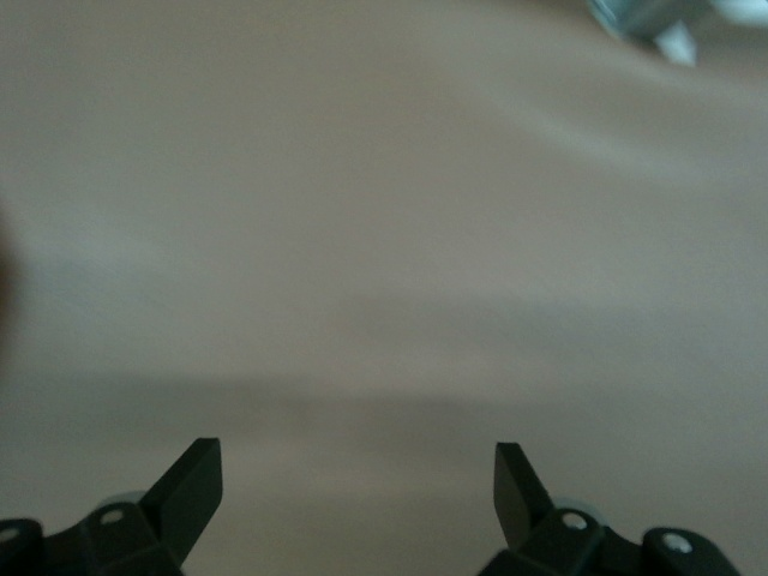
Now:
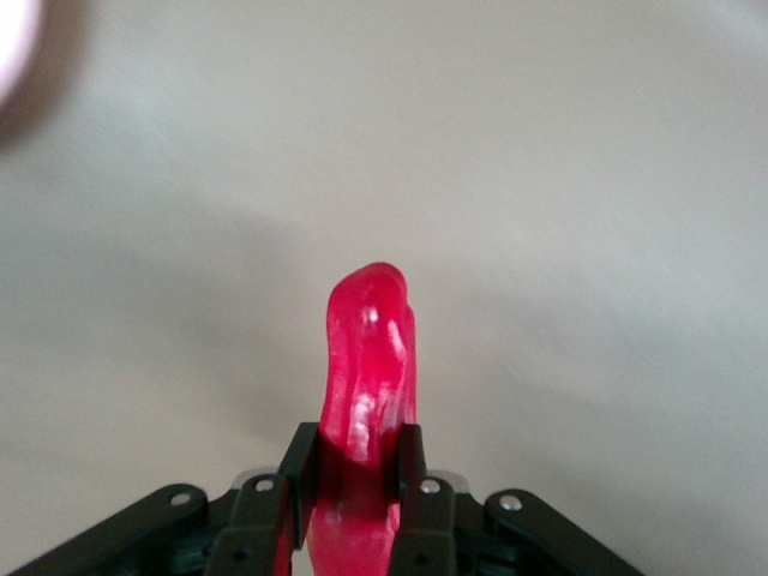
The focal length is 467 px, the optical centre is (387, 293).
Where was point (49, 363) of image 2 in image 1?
out of view
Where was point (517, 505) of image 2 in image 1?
on the gripper
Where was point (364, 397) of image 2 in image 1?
out of view
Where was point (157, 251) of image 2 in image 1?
[114, 480]
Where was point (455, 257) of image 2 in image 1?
[419, 401]
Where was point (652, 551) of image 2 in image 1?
out of view
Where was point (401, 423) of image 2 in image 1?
moved
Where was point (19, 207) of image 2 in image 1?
out of view
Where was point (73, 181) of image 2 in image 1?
[7, 433]
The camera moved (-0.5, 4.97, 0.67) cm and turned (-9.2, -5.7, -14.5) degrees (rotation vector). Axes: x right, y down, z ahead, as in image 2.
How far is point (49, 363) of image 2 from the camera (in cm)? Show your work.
Match in image 1: out of view, so can't triangulate
Depth by eye: about 29.4 cm
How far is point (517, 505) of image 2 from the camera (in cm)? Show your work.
Match in image 1: it moves with the camera, so can't triangulate
Depth by eye: about 10.8 cm
